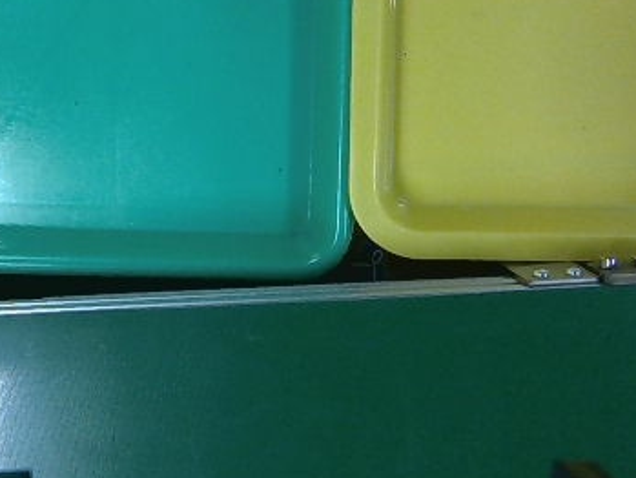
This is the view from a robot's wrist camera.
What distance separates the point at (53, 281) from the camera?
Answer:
Depth: 45.6 cm.
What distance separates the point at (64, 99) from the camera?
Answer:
Depth: 44.2 cm.
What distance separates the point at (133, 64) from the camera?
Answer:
Depth: 44.1 cm.
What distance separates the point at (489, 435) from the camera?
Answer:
Depth: 41.7 cm.
